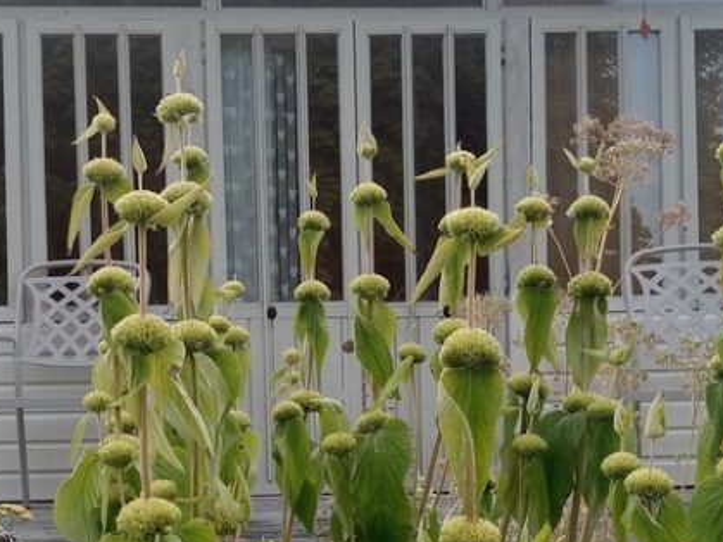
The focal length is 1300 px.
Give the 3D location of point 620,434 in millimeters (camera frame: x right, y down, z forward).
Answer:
(282, 178, 1419)

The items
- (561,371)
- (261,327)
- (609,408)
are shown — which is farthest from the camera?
(261,327)

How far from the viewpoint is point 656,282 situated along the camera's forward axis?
5.67 m

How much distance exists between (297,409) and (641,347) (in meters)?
3.65

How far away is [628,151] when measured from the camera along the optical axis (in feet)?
8.37

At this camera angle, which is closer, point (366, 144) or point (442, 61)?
point (366, 144)

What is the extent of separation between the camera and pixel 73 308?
544cm

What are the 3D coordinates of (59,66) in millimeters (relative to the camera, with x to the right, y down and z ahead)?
(-1328, -896, 5749)

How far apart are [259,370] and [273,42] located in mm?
1483

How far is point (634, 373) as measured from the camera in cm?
209

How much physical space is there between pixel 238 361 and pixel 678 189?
15.4ft

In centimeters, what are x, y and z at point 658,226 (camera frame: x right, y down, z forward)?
(134, -20, 592)

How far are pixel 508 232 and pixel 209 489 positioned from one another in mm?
420

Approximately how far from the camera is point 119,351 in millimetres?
1220

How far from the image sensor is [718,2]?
6.05 metres

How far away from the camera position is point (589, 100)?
6018mm

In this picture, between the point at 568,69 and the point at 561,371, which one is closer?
the point at 561,371

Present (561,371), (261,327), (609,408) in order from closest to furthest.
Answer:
(609,408), (561,371), (261,327)

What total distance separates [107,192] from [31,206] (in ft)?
14.5

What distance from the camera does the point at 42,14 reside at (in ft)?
18.8

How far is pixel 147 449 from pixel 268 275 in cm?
473

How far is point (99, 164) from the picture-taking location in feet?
4.36

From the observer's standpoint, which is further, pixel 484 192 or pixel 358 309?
pixel 484 192
